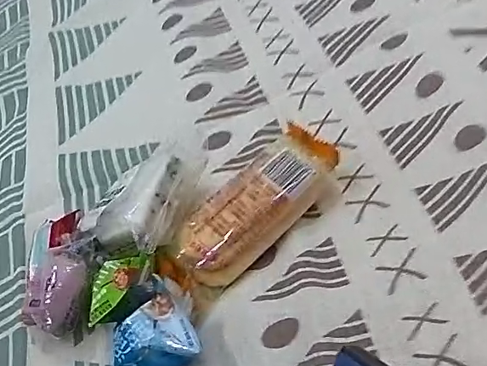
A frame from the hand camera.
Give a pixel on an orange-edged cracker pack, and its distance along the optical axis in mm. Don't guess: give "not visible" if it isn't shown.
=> x=246, y=208, 300 mm
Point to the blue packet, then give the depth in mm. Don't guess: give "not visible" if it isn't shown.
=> x=153, y=340, 273 mm
